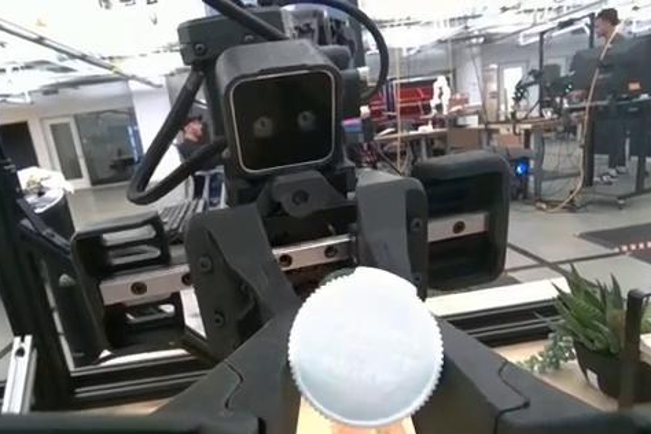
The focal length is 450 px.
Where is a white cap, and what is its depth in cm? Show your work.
Position in the image: (366, 356)
Edges: (331, 282), (399, 420)
Size in the image = √((399 − 331)² + (420 − 282)²) = 154 px
Actual size ≈ 2.6 cm
Distance = focal length × actual size / size in the image = 450 × 2.6 / 154 = 7.6 cm
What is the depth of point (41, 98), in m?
4.270
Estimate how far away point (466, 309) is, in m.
0.656
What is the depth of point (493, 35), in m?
4.601
